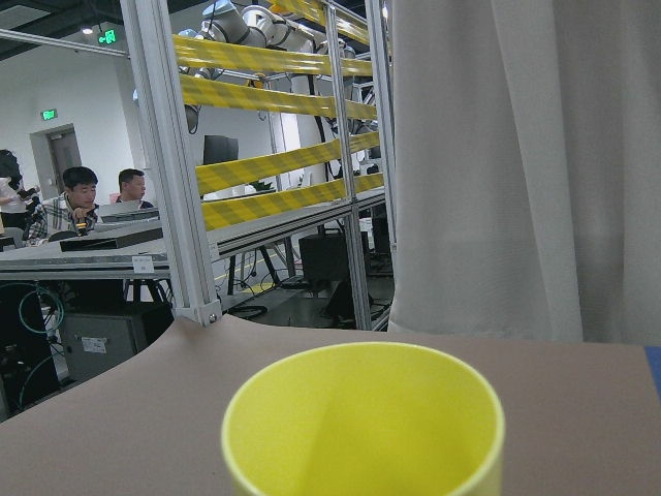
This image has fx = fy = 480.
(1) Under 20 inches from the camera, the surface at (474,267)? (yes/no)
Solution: no
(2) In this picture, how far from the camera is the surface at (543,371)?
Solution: approximately 12.4 inches
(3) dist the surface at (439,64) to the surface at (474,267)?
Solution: approximately 15.7 inches
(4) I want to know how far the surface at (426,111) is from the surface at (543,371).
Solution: approximately 28.1 inches
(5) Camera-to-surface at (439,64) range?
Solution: approximately 36.3 inches
